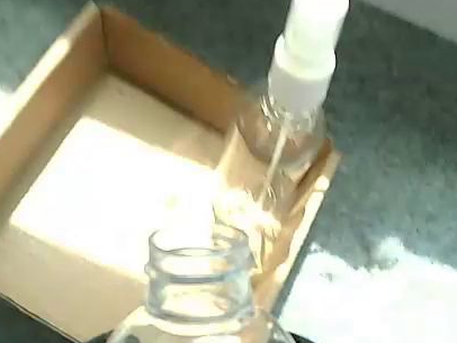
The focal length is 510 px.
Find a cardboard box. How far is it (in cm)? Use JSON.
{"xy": [105, 151], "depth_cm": 29.0}
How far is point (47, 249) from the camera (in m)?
0.268
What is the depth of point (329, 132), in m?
0.325
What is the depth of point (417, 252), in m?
0.311
